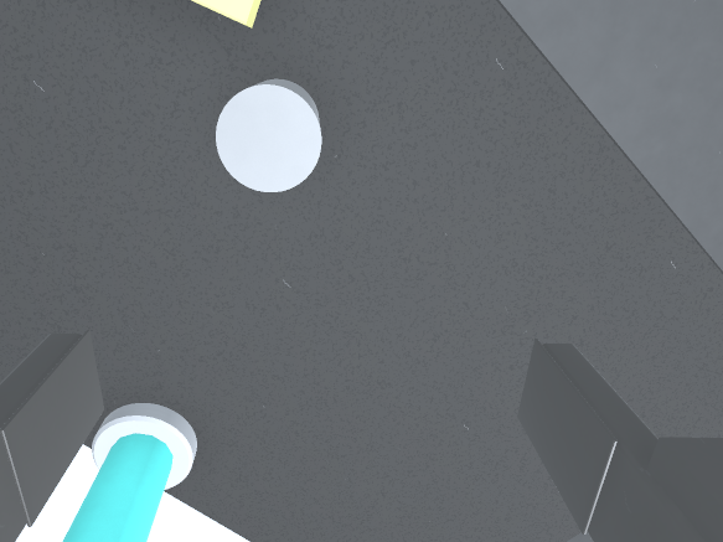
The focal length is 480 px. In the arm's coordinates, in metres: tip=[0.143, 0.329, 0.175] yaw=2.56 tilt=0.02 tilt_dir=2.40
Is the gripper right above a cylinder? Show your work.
Cylinder: pixel (269, 135)
Going straight down, the gripper lands at: (311, 155)
Offset right in the image ≈ -0.024 m
Offset up in the image ≈ 0.025 m
Image right, in the arm's axes = (cos(yaw), sin(yaw)) = (cos(2.56), sin(2.56)) = (-0.836, 0.549)
Image up, in the arm's axes = (-sin(yaw), cos(yaw)) = (-0.549, -0.836)
Move = offset right × image right + offset up × image up = -0.024 × (-0.836, 0.549) + 0.025 × (-0.549, -0.836) = (0.006, -0.034) m
New position = tip + move = (0.143, 0.329) + (0.006, -0.034) = (0.149, 0.295) m
Distance to move = √(0.006² + (-0.034)²) = 0.035 m
Lined up (within 0.02 m)? 0.035 ≥ 0.02, so no
